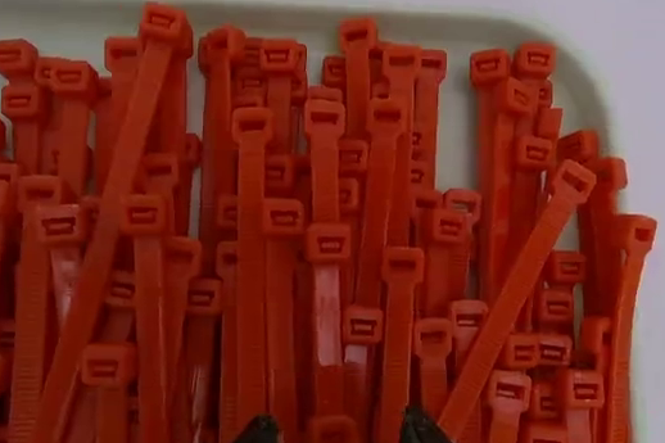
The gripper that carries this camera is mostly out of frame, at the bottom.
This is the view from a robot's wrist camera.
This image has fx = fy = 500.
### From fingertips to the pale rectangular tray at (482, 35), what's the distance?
0.107 meters

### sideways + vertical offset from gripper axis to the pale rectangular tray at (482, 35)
0.038 meters to the right; 0.066 meters up

